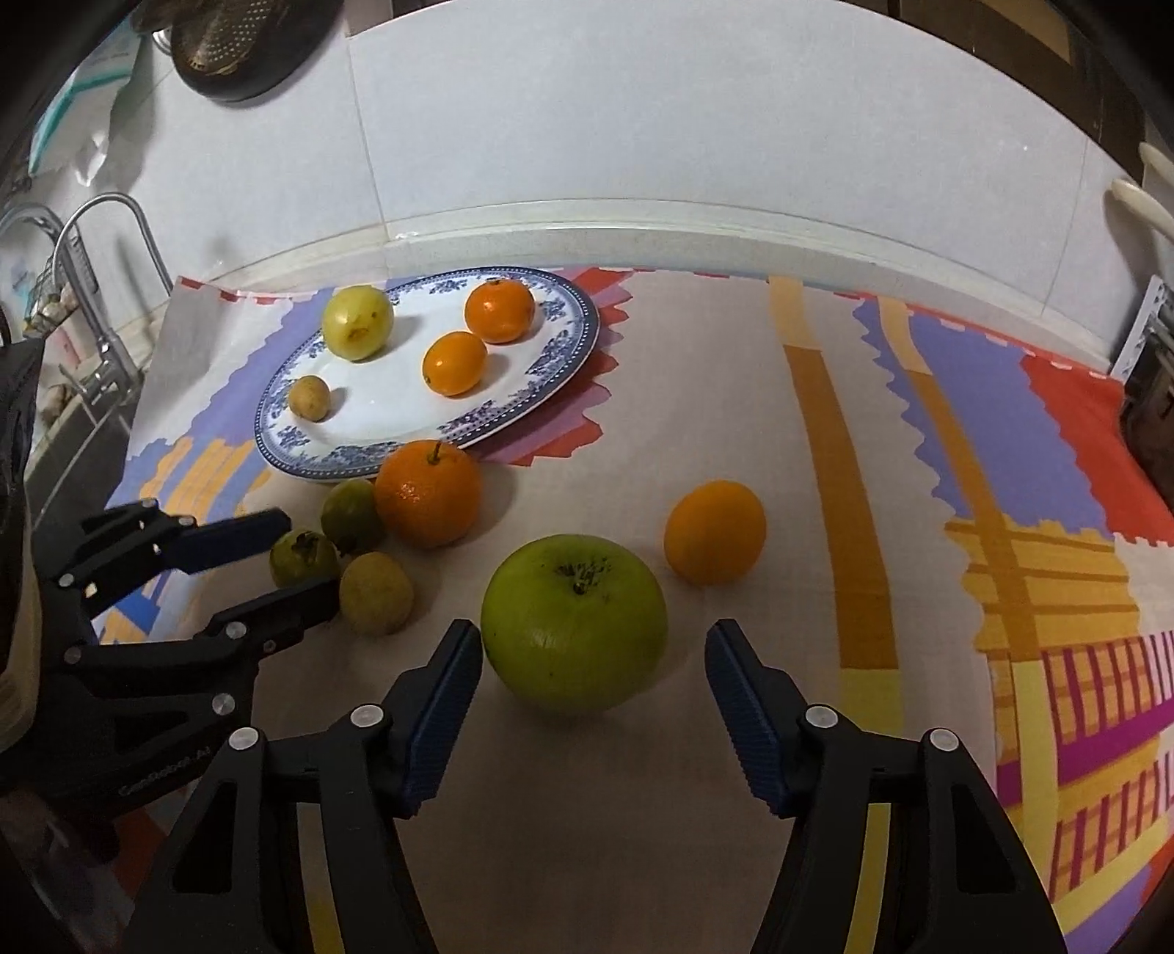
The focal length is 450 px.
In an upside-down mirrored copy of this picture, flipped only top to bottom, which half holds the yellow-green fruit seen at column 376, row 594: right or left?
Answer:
Left.
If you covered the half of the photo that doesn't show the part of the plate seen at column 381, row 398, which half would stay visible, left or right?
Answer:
Left.
